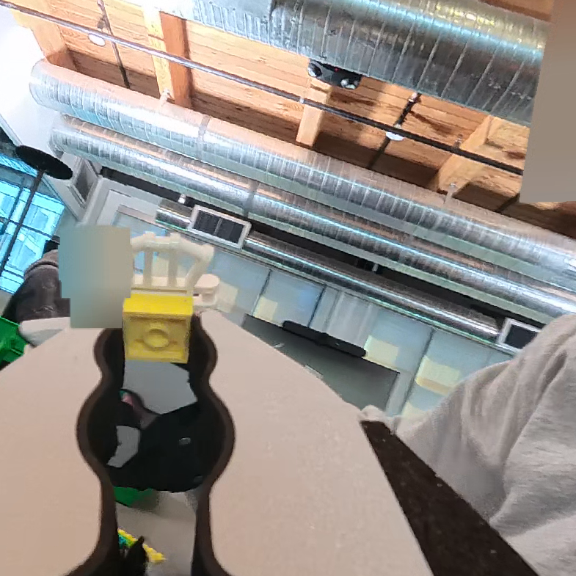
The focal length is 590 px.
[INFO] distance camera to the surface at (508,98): 10.1 feet.
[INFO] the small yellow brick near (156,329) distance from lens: 0.4 feet.
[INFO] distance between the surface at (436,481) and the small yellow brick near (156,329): 0.2 feet.
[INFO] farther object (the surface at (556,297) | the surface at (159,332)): The surface at (556,297).
